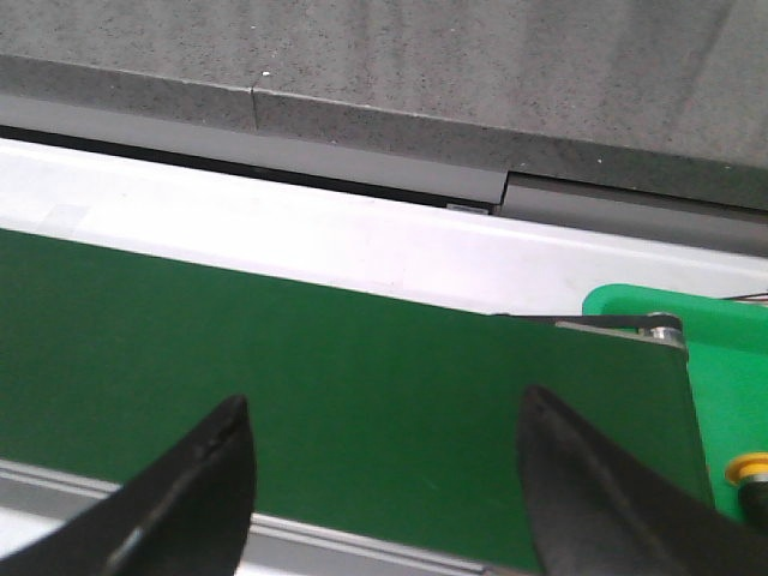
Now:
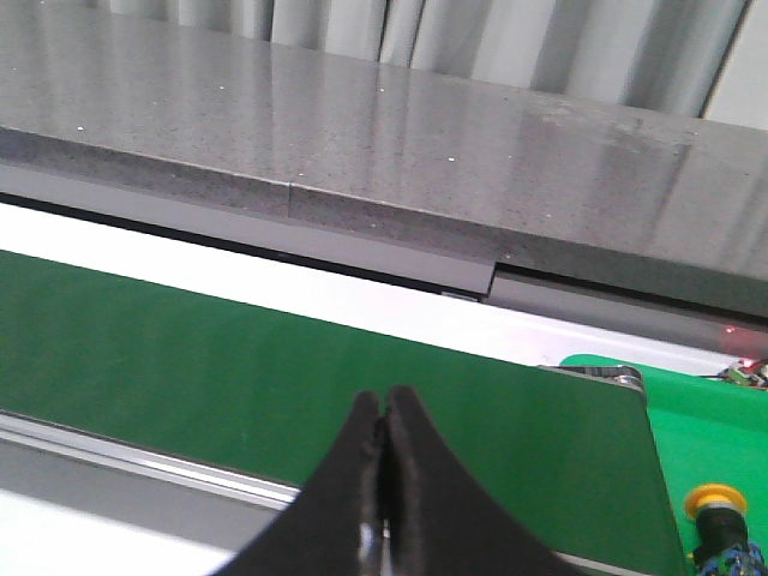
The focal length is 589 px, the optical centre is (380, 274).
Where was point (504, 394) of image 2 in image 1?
[517, 368]
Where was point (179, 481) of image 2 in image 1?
hidden
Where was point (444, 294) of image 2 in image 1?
[449, 207]
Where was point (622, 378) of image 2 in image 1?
[659, 331]
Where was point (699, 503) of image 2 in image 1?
[742, 472]
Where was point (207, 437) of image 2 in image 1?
hidden
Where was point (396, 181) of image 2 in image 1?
[385, 72]
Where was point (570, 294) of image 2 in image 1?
[597, 200]
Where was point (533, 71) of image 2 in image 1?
out of view
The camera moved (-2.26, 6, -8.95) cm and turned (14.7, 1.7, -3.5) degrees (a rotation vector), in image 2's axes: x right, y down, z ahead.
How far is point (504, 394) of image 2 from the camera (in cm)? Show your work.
Match in image 1: (517, 368)
Lens distortion: small
Corrected for the turn = (517, 368) rotated by (-14.7, -1.7, 3.5) degrees = (498, 541)
Shift in y = 541 − 394 = 147 px
Pixels from centre = 541 − 274 = 267 px
Depth = (focal length × move down − pixels from centre × move ahead) / shift = (589 × 6 − 267 × (-8.95)) / 147 = (3534 − (-2389.65)) / 147 = 5923.65 / 147 = 40.3 cm
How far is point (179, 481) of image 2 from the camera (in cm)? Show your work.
Match in image 1: hidden, so can't triangulate
Estimated depth ≈ 33.4 cm
